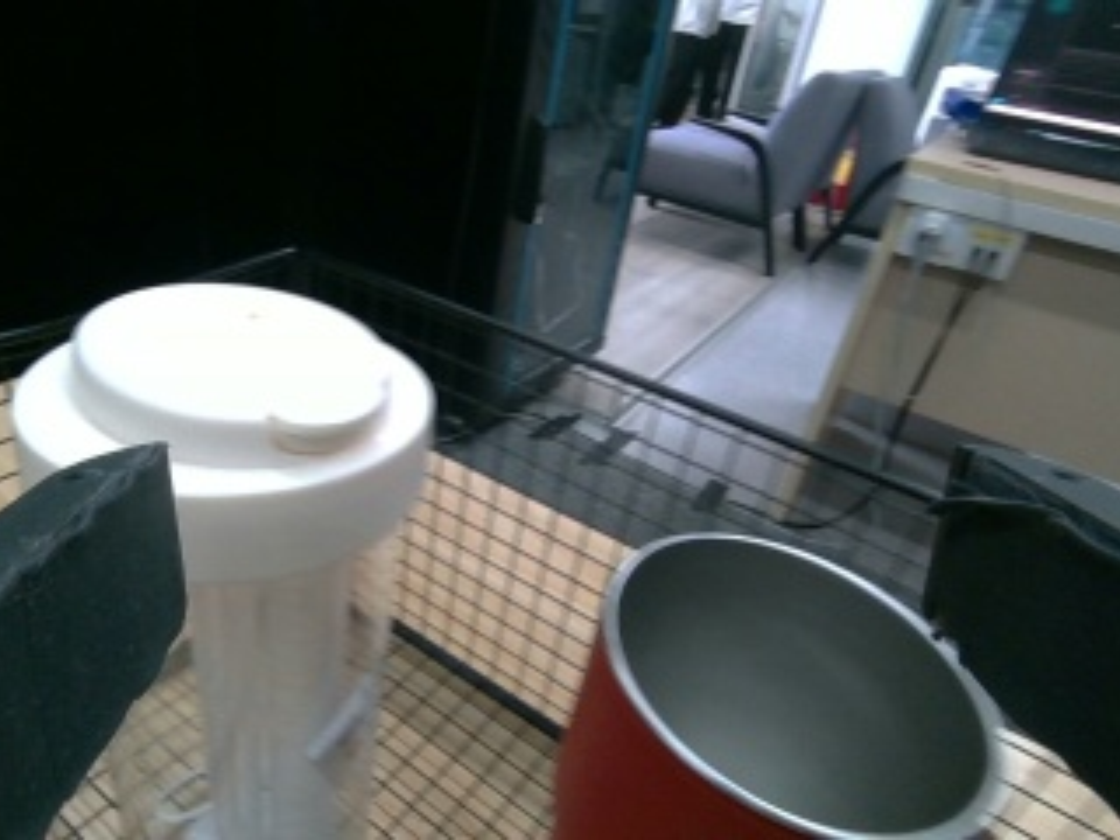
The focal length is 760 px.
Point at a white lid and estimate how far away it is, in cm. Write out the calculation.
Location: (236, 372)
Edge pixels: (74, 330), (393, 520)
Apparent size = √((393 − 74)² + (520 − 330)²) = 371 px
Real size ≈ 7.3 cm
Depth = focal length × real size ÷ apparent size = 760 × 7.3 ÷ 371 = 15.0 cm
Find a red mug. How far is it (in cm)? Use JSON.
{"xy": [782, 715], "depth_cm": 21.1}
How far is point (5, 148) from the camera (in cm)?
105.1
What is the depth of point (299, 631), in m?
0.16
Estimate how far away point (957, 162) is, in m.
1.27
